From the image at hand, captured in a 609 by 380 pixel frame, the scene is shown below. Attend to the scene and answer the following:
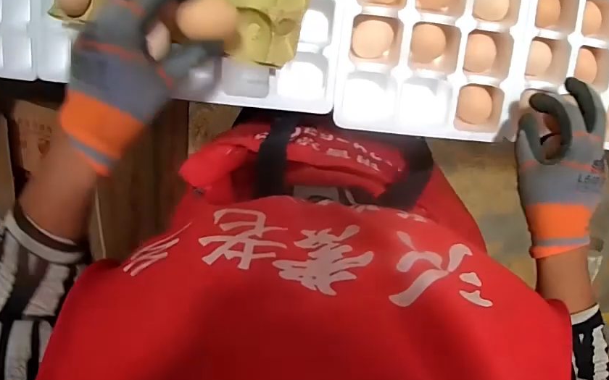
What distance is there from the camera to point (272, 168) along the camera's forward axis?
15.32 inches

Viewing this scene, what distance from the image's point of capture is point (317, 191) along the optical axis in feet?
1.197

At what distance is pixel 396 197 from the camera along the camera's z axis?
0.386 m

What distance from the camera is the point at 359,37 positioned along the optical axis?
1.433ft

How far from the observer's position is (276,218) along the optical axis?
0.288 metres

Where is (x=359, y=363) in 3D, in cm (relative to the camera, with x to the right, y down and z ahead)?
(2.2, 8.0, 19.1)

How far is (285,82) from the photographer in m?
0.476

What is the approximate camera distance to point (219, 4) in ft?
1.041

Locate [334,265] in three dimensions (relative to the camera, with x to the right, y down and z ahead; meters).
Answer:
(0.016, 0.044, 0.257)

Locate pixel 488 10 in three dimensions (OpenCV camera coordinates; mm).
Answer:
(186, -182, 399)

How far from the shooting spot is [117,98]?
0.279 m

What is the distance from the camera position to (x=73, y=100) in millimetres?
281
